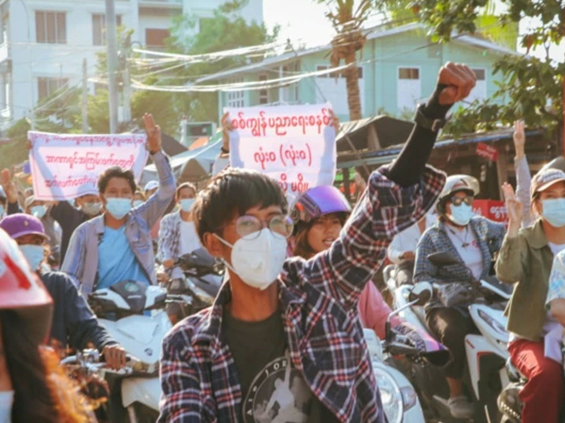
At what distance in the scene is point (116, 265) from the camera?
23.3 ft

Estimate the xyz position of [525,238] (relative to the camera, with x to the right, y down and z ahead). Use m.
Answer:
(1.29, 0.14, 6.24)

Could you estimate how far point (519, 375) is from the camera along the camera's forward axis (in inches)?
246

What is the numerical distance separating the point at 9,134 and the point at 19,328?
169 ft

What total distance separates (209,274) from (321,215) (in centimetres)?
254

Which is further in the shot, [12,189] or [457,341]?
[12,189]

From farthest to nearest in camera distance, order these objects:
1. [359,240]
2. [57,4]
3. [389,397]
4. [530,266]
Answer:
[57,4], [530,266], [389,397], [359,240]

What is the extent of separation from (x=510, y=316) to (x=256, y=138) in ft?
13.9

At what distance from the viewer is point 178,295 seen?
23.5ft

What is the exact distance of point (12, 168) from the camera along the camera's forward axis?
14.2 metres

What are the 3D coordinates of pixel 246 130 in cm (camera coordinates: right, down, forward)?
(-31, -70, 1001)

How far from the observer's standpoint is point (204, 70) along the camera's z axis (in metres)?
50.5

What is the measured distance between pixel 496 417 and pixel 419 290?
1.30 m

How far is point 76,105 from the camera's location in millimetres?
52397

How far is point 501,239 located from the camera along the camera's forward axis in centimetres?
788

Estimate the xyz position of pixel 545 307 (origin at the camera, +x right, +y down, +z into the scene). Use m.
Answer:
(1.34, 0.49, 5.97)

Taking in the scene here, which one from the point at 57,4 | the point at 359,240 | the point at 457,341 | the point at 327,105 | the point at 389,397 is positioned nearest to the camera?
the point at 359,240

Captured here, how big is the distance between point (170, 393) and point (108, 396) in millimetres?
2290

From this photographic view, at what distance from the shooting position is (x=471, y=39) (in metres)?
36.3

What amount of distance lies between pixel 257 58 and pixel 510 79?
1431 inches

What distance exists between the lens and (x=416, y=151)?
2.95 metres

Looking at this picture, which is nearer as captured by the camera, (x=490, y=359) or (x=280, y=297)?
(x=280, y=297)

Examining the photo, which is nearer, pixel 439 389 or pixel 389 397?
pixel 389 397
